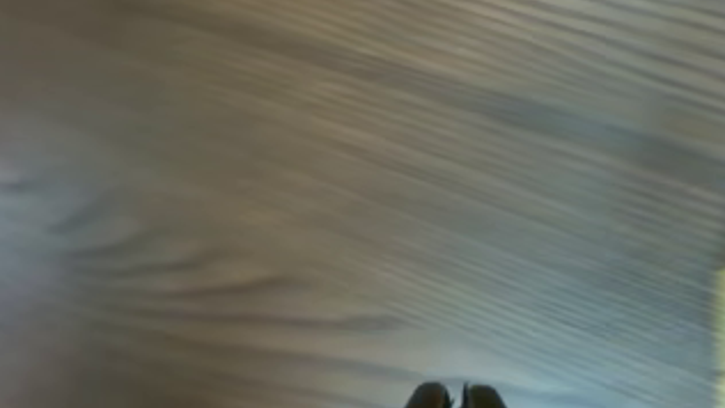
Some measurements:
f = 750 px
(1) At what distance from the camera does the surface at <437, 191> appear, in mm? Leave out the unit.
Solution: 258
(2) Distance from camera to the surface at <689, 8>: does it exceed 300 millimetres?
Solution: No.
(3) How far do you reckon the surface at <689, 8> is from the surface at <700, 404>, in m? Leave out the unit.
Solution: 0.126
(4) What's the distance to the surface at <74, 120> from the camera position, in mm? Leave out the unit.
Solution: 327
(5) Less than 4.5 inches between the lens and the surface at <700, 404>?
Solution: No.
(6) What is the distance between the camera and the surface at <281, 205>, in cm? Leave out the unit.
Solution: 28.9
